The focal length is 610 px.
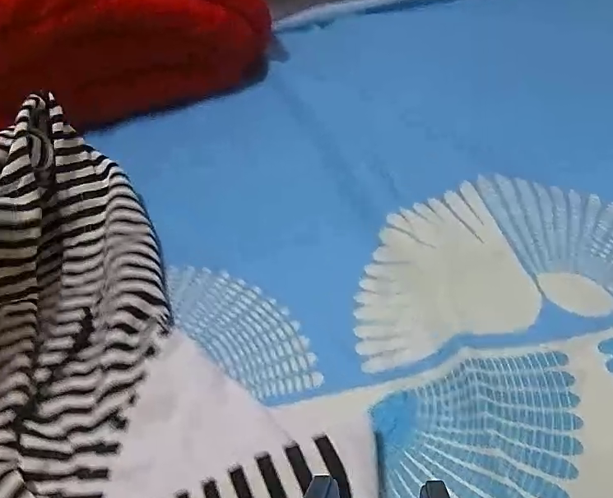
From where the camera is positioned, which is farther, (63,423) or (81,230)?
(81,230)

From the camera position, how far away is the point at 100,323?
424 millimetres

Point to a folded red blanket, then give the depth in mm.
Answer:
(56,13), 571 mm

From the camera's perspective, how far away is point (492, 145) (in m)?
0.510

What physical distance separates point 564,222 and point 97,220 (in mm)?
380

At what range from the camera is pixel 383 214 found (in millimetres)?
465

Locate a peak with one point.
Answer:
(35,124)

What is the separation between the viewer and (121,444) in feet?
1.119

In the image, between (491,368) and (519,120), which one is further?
(519,120)

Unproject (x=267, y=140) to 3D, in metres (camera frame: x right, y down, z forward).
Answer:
(-0.038, -0.105, 0.588)

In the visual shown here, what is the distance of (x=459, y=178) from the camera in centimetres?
48.1

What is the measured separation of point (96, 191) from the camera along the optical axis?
0.537 m

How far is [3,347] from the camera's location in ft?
1.381

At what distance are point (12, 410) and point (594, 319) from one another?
0.387 metres

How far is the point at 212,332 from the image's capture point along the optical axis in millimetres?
413

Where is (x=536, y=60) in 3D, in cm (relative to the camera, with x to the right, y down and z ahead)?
(24.3, -21.5, 62.4)

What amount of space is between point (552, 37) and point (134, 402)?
0.607 metres

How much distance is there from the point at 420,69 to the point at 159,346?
425 millimetres

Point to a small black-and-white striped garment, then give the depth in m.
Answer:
(31,325), 0.437 m

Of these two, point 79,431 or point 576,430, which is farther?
point 79,431

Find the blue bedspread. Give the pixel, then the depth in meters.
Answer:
[510, 86], 0.584 meters
